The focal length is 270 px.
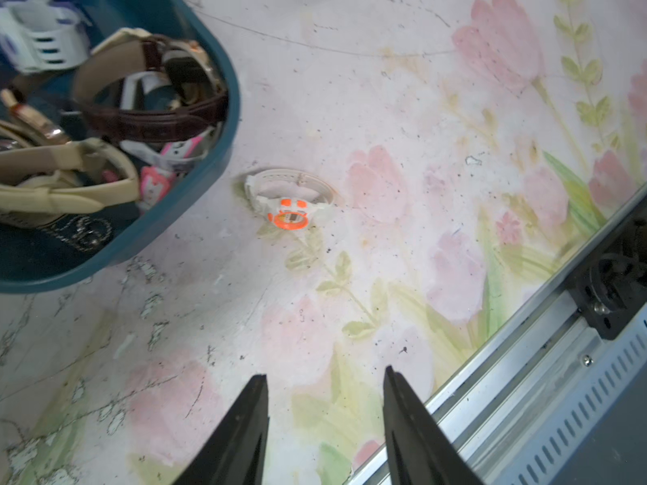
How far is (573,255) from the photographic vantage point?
27.8 centimetres

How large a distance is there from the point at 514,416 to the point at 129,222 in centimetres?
35.3

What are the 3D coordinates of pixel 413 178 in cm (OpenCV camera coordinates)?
(8.2, -5.5, 24.5)

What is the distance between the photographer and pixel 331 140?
0.756 feet

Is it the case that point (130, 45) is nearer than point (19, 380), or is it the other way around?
point (130, 45)

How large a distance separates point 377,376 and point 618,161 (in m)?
0.35

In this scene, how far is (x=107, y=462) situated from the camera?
0.18 metres

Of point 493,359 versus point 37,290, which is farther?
point 493,359

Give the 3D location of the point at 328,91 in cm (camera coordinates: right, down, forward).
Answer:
(0.5, -12.2, 23.3)

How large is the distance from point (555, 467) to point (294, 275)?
292mm

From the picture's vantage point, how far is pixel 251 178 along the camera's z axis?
7.68 inches

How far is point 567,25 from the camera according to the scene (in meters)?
0.30

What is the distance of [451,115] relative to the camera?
257mm

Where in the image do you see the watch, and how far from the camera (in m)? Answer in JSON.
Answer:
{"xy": [286, 201], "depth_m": 0.187}

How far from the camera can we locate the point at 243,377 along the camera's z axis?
0.20 meters

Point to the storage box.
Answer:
(212, 168)

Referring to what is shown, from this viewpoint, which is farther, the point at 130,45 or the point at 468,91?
the point at 468,91

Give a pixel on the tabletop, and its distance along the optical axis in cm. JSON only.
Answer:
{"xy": [363, 84], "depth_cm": 24.0}

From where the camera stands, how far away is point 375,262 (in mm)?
232

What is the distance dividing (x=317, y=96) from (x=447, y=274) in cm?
18.7
